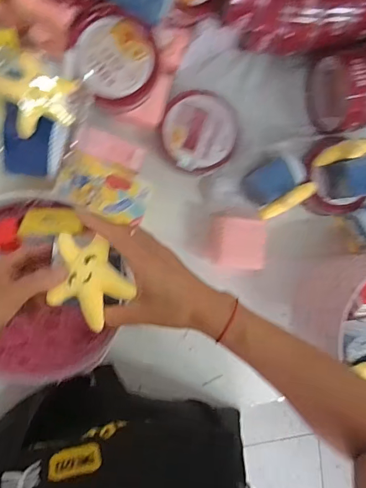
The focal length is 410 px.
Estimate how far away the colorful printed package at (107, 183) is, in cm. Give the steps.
Edge pixels: (60, 169), (146, 207)
True size ≈ 13.1 cm
Size in the image = √((146 − 60)² + (207 − 169)²) = 94 px
Depth = focal length × true size / size in the image = 410 × 13.1 / 94 = 57.1 cm
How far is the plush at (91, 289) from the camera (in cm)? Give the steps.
Edge pixels: (95, 234), (95, 332)
True size ≈ 9.7 cm
Size in the image = 332 − 234 = 98 px
Depth = focal length × true size / size in the image = 410 × 9.7 / 98 = 40.6 cm
